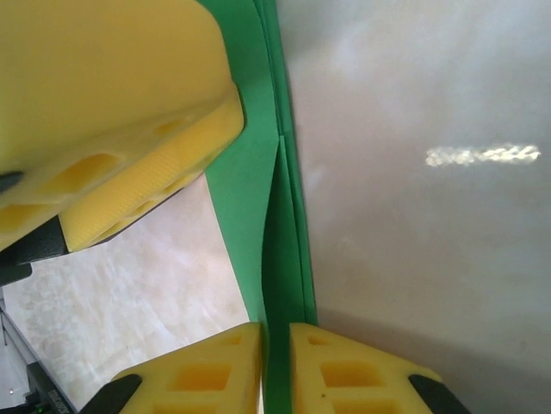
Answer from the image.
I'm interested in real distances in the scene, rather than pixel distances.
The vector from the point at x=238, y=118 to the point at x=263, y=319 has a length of 5.7 centimeters.
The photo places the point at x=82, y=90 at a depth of 4.2 centimeters.
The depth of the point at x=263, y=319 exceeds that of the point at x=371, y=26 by 2.9 centimeters.
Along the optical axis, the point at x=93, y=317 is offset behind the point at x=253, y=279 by 11.2 centimeters.
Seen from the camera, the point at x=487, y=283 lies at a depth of 6.1 centimeters.
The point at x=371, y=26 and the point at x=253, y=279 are 7.1 centimeters apart.
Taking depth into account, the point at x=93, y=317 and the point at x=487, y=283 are 22.1 centimeters apart.
